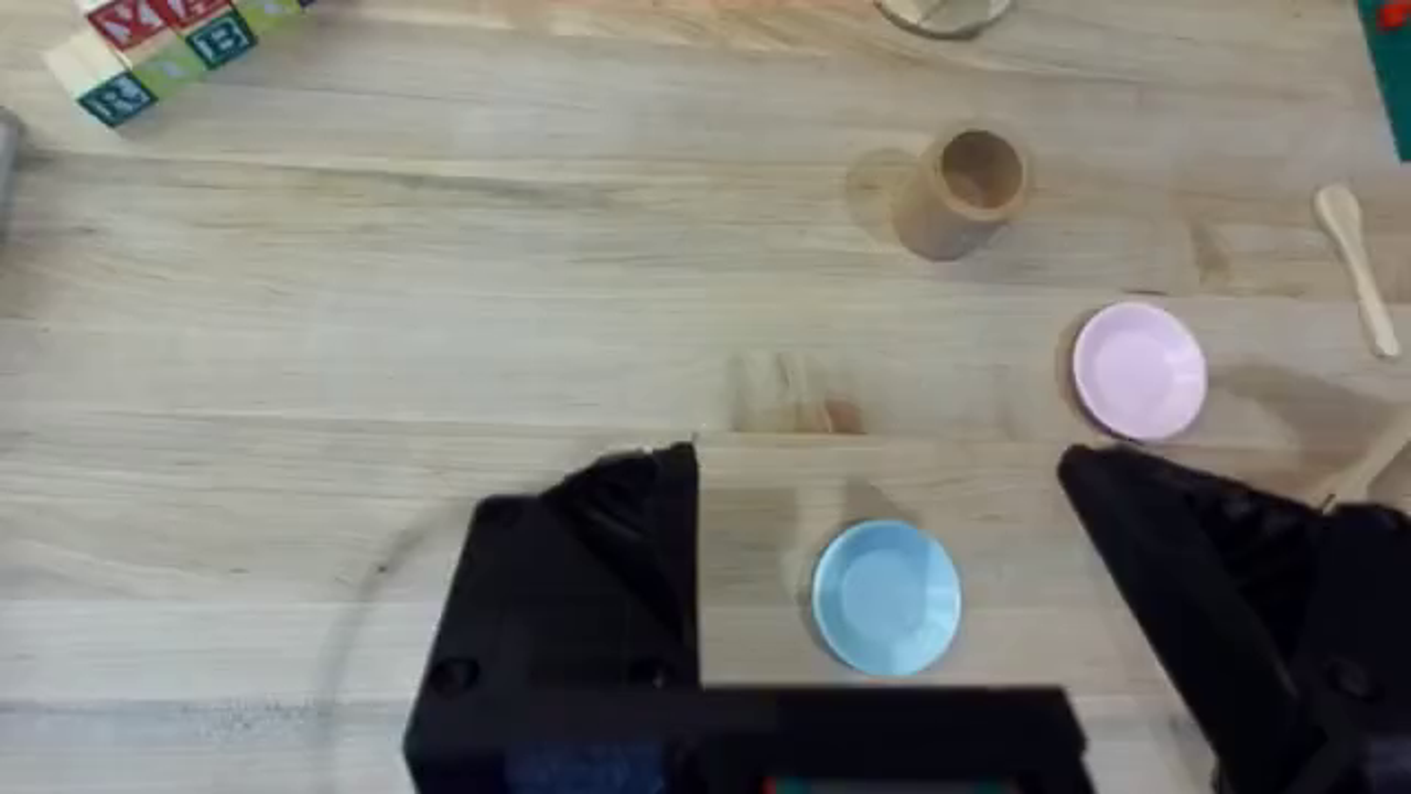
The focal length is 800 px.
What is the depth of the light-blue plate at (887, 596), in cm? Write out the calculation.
True span ~ 7.9 cm
Opposite edges: (812, 597), (960, 597)
Span in pixels = 960 - 812 = 148 px
Distance from the camera = focal length * true span / span in pixels = 800 * 7.9 / 148 = 42.7 cm
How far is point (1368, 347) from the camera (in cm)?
48.4
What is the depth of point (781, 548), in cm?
42.6
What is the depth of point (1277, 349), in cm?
47.7
